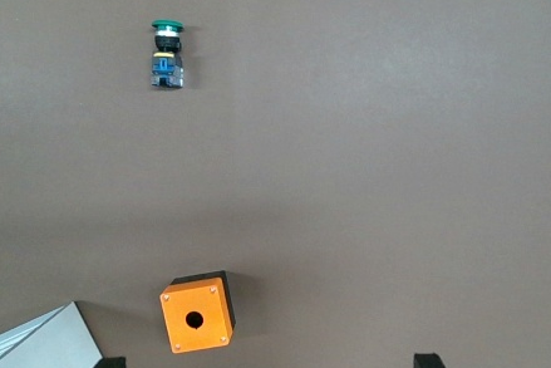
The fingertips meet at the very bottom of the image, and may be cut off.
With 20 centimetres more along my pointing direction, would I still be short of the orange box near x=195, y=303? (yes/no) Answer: Yes.
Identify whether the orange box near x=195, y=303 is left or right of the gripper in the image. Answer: Left.
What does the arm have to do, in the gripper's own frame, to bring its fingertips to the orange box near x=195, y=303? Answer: Left 11.6 centimetres / down 13.2 centimetres / forward 41.4 centimetres.
